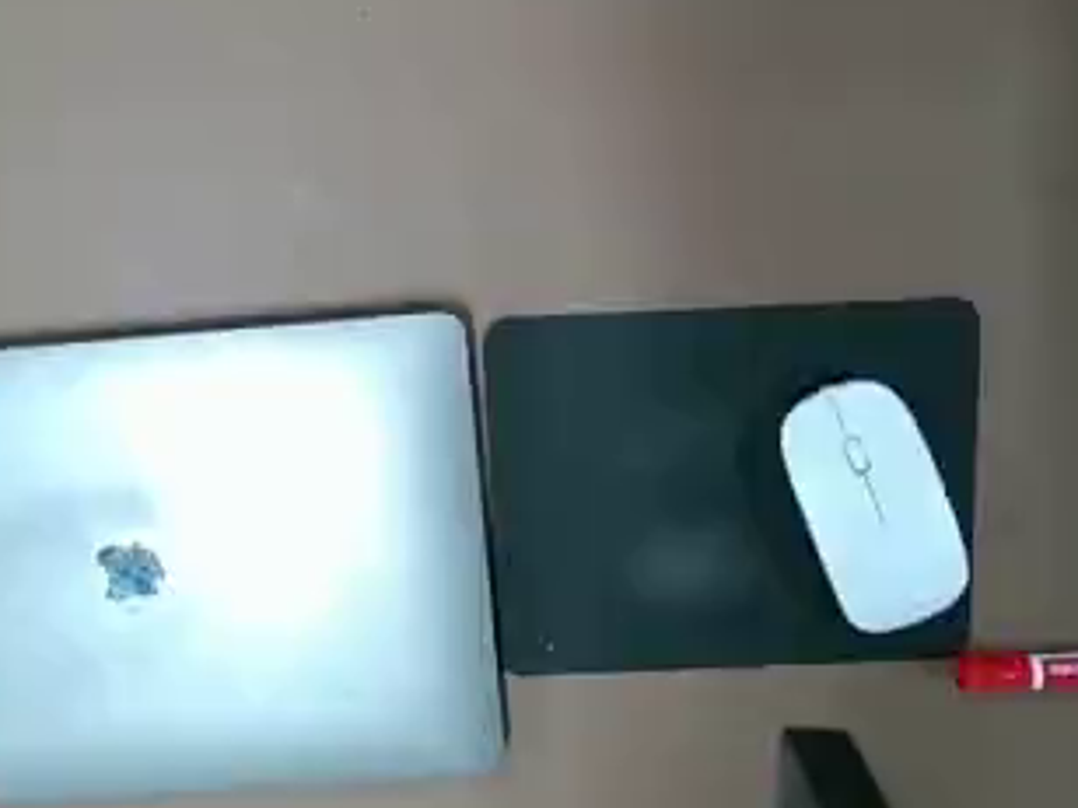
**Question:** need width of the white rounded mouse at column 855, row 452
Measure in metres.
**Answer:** Best guess: 0.059 m.

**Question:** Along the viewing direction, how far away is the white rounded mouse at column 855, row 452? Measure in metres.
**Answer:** Its depth is about 0.558 m.

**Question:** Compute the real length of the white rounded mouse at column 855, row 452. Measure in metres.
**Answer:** It measures roughly 0.111 m.

